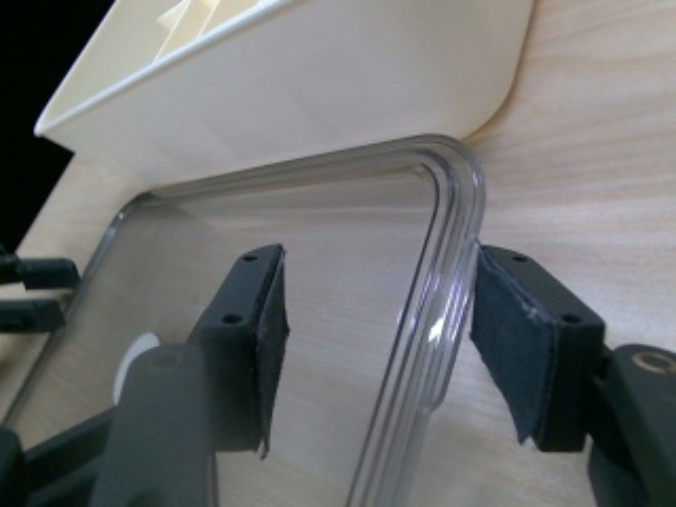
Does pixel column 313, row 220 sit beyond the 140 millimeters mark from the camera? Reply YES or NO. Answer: YES
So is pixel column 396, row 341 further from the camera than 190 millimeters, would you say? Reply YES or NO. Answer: NO
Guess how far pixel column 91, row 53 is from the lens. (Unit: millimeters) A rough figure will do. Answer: 317
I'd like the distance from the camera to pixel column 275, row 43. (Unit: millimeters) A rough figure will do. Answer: 132
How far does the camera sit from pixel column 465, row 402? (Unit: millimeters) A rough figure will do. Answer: 107
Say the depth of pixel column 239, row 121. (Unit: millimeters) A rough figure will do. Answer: 185
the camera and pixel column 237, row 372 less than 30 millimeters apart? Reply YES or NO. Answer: NO
